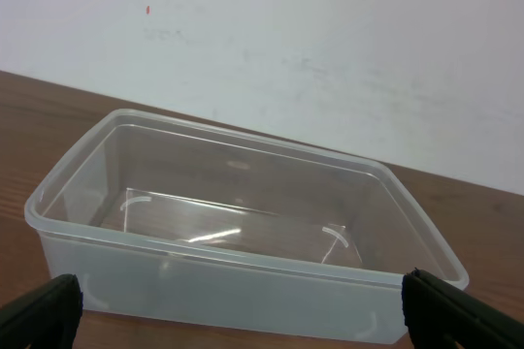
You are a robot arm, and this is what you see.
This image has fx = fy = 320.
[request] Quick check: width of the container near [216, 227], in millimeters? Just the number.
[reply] 195
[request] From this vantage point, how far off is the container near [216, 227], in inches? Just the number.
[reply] 14.3
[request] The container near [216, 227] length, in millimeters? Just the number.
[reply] 312
